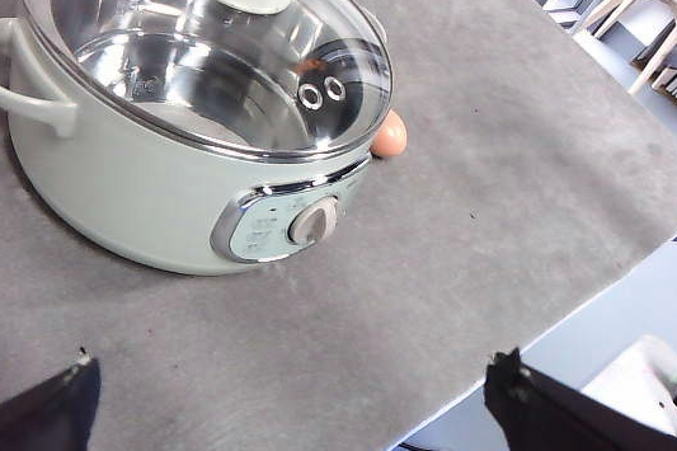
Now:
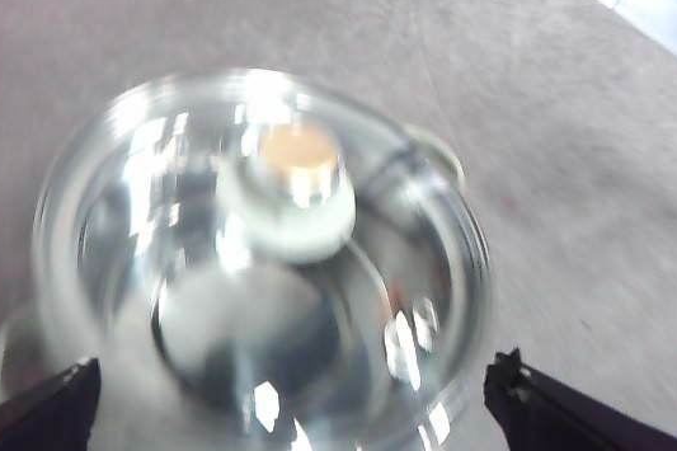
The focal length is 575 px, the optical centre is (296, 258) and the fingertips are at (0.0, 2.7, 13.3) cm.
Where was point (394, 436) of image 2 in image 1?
[294, 151]
